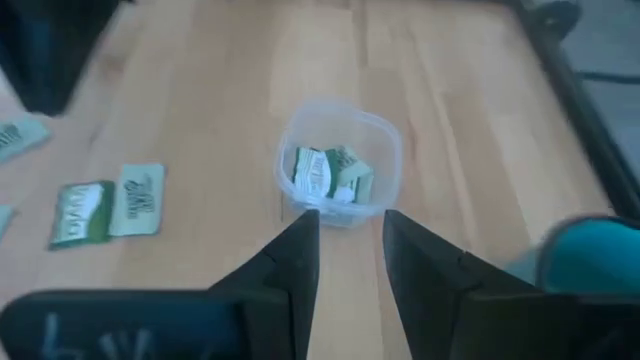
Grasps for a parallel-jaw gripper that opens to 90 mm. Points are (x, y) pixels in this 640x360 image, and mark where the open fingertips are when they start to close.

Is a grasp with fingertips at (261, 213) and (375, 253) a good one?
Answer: No

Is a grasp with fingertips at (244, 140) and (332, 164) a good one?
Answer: No

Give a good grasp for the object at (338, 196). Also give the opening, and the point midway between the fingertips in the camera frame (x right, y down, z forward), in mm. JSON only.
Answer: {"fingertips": [[276, 206], [379, 176]], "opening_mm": 89, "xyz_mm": [10, 10, 257]}

